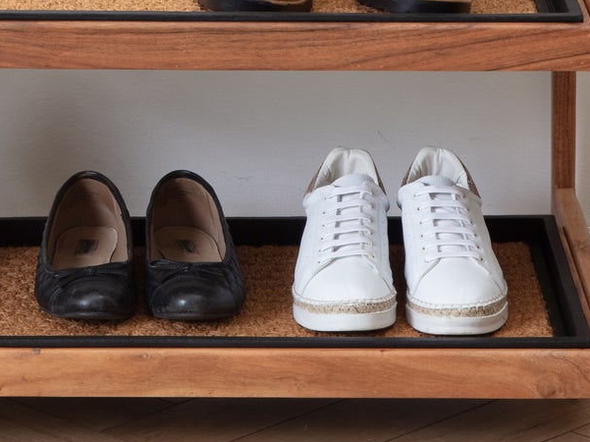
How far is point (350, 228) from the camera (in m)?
3.52
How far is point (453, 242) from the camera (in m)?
3.51
